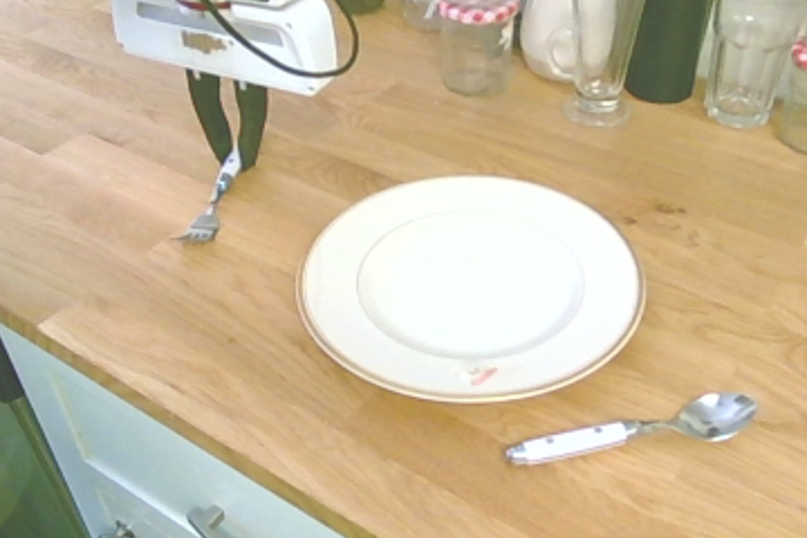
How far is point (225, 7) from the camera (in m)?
0.691
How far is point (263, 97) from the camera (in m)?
0.754
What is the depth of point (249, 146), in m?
0.779
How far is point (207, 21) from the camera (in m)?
0.712
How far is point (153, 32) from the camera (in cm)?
73.9
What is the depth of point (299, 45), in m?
0.679
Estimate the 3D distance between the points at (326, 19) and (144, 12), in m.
0.160
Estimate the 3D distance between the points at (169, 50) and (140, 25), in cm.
3.1
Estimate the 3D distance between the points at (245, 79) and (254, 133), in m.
0.055
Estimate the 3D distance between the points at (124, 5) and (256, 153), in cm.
16.1
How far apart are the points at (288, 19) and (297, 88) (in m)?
0.062
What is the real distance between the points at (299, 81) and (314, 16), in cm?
5.3
